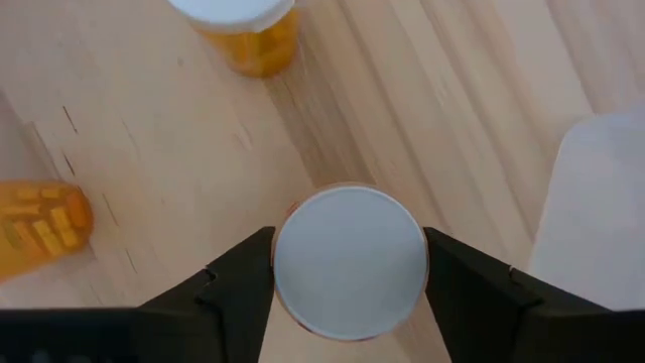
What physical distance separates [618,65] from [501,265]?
155mm

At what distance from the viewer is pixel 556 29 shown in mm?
157

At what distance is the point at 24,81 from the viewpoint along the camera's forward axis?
0.517ft

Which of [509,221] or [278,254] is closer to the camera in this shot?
[278,254]

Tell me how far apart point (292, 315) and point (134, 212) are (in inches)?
4.39

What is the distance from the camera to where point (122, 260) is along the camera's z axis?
0.161 metres

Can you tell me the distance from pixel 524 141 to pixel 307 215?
0.129 metres

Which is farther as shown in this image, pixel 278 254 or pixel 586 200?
pixel 586 200

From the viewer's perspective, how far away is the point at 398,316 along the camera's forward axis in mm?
94

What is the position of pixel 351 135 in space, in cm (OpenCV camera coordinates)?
(1.4, -2.3, 16.0)

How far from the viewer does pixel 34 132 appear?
0.158m

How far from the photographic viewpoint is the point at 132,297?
6.38 inches

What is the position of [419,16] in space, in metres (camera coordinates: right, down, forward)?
(0.047, -0.080, 0.156)

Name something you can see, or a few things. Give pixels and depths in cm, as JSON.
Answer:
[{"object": "white-capped bottle", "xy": [350, 258], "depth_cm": 9.4}]

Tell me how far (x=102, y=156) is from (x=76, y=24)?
6.5cm

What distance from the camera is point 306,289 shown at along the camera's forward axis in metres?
0.093

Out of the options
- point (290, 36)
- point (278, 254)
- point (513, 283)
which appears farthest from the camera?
point (290, 36)

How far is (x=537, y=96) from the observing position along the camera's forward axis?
0.523ft
